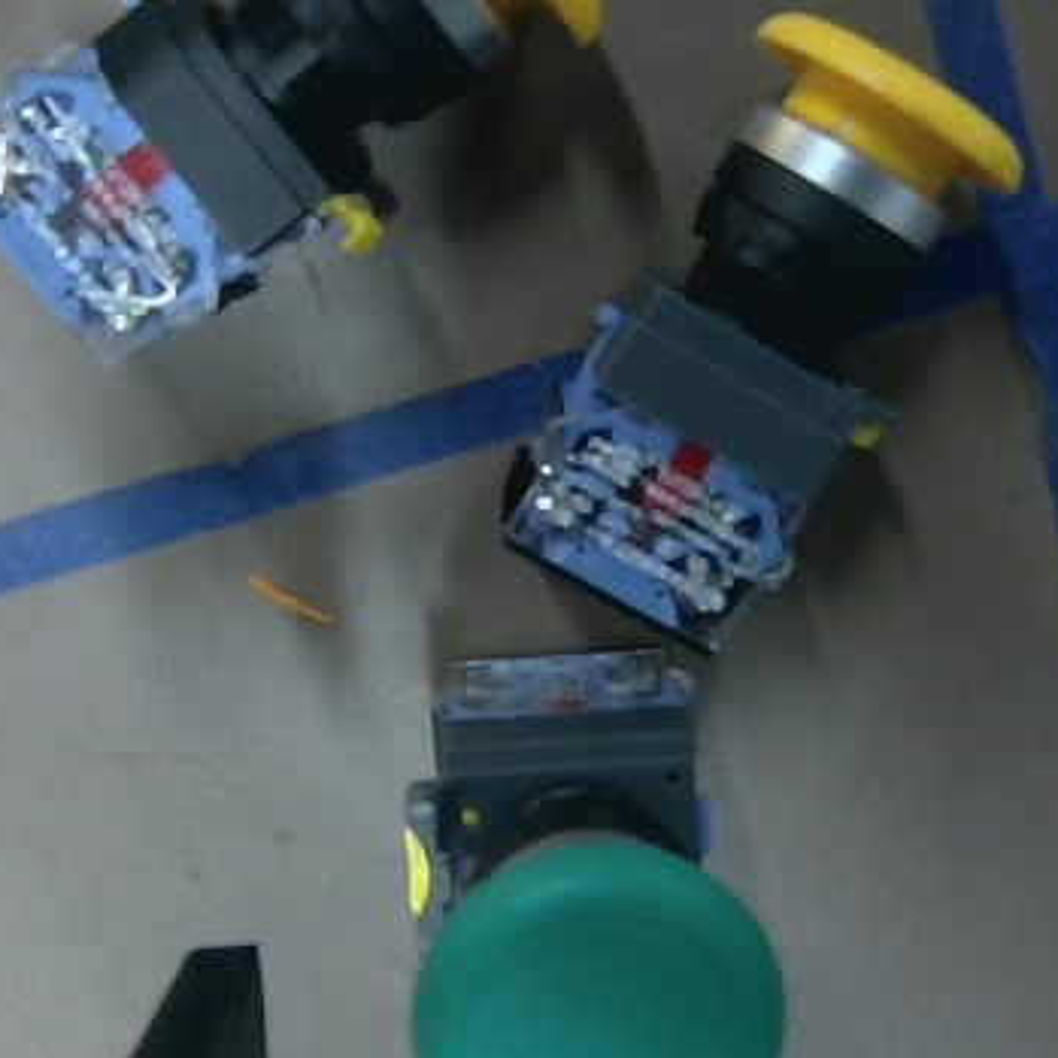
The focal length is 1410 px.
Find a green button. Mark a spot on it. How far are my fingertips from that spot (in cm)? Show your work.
Where the fingertips would meet: at (681, 970), depth: about 16.0 cm
Green button: at (601, 1004), depth: about 14.1 cm
Ahead = object depth - fingertip depth = 14.1 - 16.0 = -1.9 cm
Right of the fingertips: about -0.9 cm
Down from the fingertips: about -0.3 cm
Straight-line distance = sqrt(ahead^2 + right^2 + down^2) = sqrt((-1.9)^2 + (-0.9)^2 + (-0.3)^2) = 2.1 cm
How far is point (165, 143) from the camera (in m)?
0.166
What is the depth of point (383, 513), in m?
0.207
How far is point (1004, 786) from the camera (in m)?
0.221
